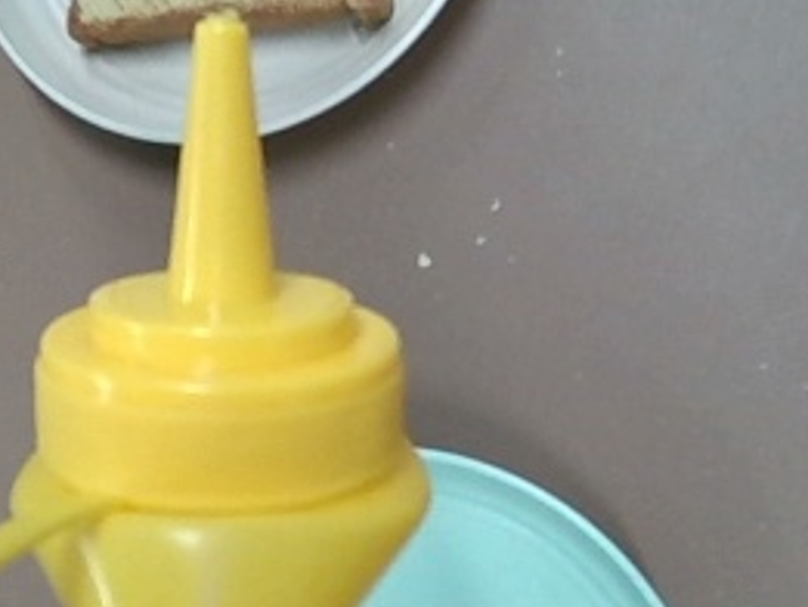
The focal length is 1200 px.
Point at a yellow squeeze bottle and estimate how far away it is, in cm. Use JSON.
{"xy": [224, 394], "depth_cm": 10.4}
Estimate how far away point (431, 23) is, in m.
0.404
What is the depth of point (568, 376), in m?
0.383
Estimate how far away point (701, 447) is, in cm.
37.0
